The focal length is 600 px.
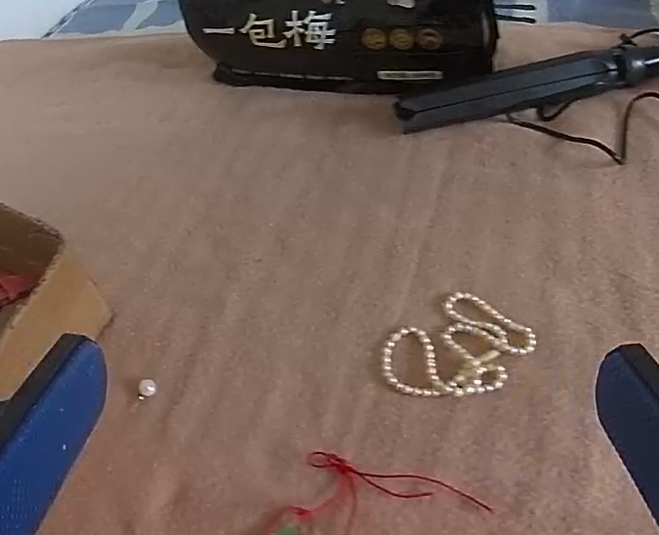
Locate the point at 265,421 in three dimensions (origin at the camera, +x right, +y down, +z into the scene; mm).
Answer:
(-30, 74, 279)

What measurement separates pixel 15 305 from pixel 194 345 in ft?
0.32

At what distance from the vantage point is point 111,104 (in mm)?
494

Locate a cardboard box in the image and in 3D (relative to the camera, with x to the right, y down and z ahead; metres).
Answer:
[68,268], at (-0.135, 0.004, 0.293)

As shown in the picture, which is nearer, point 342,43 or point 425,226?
point 425,226

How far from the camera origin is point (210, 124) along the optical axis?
448 millimetres

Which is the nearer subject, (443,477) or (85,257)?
(443,477)

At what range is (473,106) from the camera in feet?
1.27

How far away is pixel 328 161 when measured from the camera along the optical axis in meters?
0.40

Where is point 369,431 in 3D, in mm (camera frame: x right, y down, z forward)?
(18, 75, 269)

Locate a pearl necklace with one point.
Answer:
(466, 348)

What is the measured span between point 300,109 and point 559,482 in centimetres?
31.8

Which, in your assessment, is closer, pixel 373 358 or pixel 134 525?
pixel 134 525

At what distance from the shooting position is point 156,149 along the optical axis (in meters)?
0.44

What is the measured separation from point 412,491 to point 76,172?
13.53 inches

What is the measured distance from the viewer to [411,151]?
38.7 centimetres

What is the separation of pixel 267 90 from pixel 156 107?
9.8 centimetres

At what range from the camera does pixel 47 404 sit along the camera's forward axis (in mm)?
91

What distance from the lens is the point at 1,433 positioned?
0.08 meters
